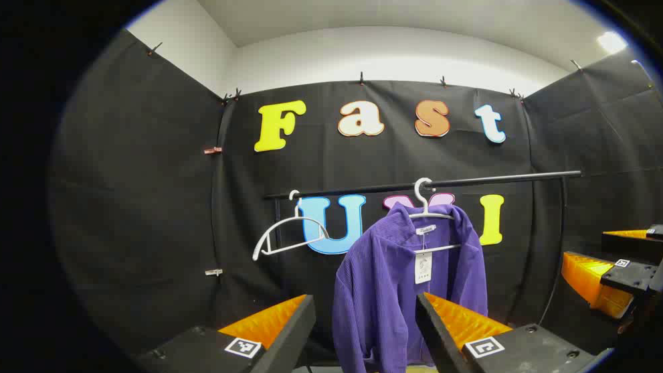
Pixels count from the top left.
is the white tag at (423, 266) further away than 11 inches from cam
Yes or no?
yes
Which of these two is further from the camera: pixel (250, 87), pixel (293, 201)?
pixel (250, 87)
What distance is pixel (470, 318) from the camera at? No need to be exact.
3 inches
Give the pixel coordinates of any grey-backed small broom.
This photo doesn't show any grey-backed small broom.
